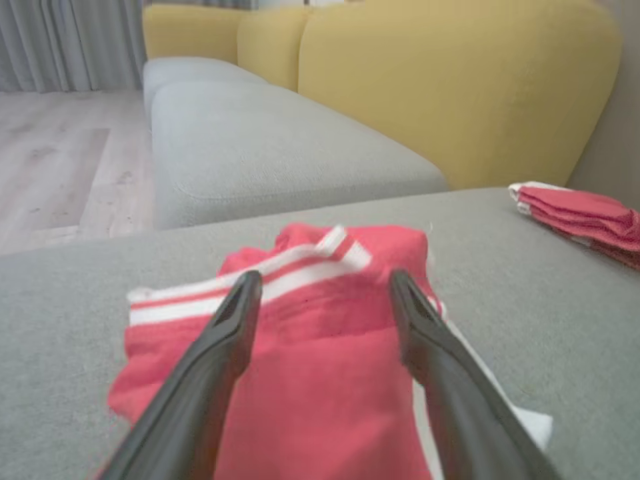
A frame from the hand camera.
depth at pixel (151, 53): 2237 mm
estimated depth of pixel (25, 97): 2453 mm
spatial distance pixel (25, 97) to pixel (119, 226): 2418 mm
lens-to-pixel (91, 267) distance: 260 mm
camera depth of pixel (74, 399): 159 mm
point-to-point distance pixel (151, 53)–pixel (418, 261): 2723 mm
